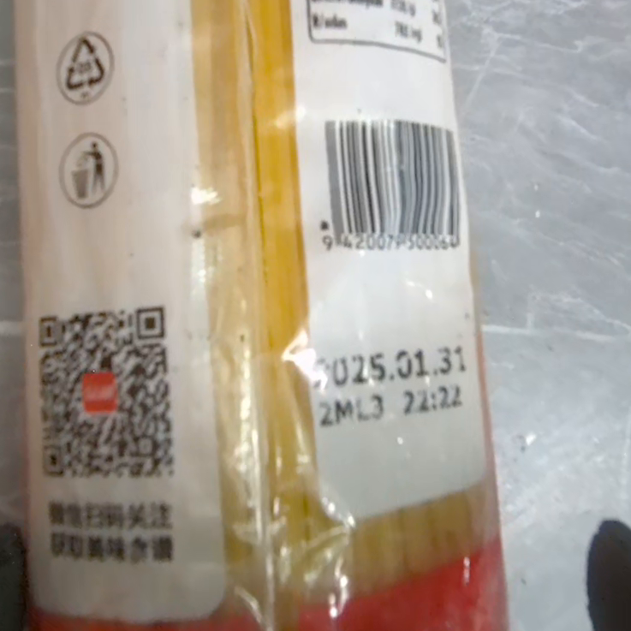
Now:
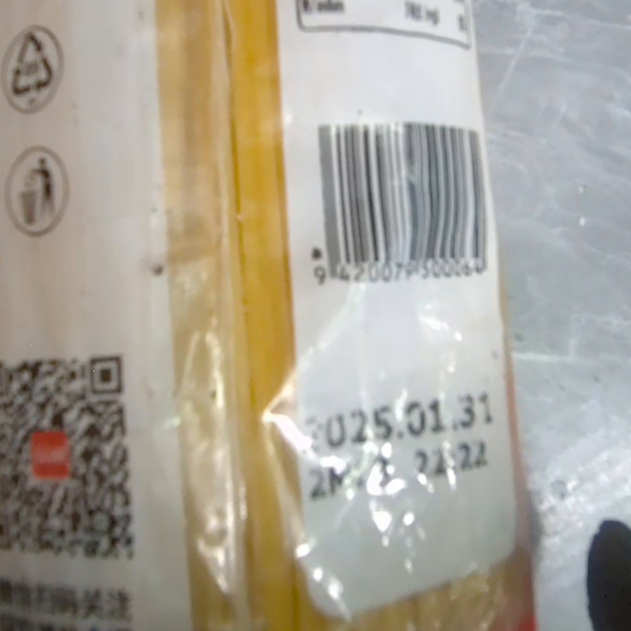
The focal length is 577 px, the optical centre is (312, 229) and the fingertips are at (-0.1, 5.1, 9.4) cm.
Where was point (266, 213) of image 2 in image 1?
[282, 191]
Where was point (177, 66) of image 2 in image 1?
[209, 68]
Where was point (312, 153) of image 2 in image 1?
[320, 143]
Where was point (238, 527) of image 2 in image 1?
[261, 448]
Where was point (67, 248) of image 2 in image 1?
[116, 218]
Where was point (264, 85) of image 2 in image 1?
[281, 86]
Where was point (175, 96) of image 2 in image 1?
[208, 93]
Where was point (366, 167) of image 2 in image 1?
[364, 156]
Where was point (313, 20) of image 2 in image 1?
[322, 34]
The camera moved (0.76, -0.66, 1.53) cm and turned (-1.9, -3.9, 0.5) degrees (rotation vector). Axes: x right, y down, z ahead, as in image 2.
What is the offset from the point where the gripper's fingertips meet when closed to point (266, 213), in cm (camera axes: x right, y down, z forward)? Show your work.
In image 1: (282, 191)
Lens distortion: small
Without the rotation = (282, 191) rotated by (1.9, 3.9, -0.5) degrees = (321, 172)
Parallax in x = 321 - 266 = 55 px
Pixels from centre = 321 - 312 = 9 px
Depth = (focal length · move right - pixels from centre · move ahead) / parallax = (577 · 0.76 - 9 · 1.53) / 55 = (438.52 - 13.77) / 55 = 424.75 / 55 = 7.7 cm
Right of the camera = (x - centre x) · depth / focal length = (266 - 312) · 7.7 / 577 = -0.6 cm
Down from the camera = (y - centre y) · depth / focal length = (213 - 229) · 7.7 / 577 = -0.2 cm
From the fingertips = (right, down, depth) - fingertips = (-0.6, -0.2, 7.7) - (-0.1, 5.1, 9.4) = (-0.5, -5.3, -1.7) cm
Between the fingers? no
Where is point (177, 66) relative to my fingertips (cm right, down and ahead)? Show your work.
In image 1: (209, 68)
Lens distortion: small
Without the rotation = (209, 68) rotated by (1.9, 3.9, -0.5) degrees = (247, 50)
Parallax in x = 247 - 177 = 70 px
Pixels from centre = 247 - 312 = -65 px
Depth = (focal length · move right - pixels from centre · move ahead) / parallax = (577 · 0.76 - (-65) · 1.53) / 70 = (438.52 - (-99.45)) / 70 = 537.97 / 70 = 7.7 cm
Right of the camera ≈ -1.8 cm
Down from the camera ≈ -2.0 cm
From the fingertips = (right, down, depth) - fingertips = (-1.8, -2.0, 7.7) - (-0.1, 5.1, 9.4) = (-1.7, -7.1, -1.7) cm
Between the fingers? no
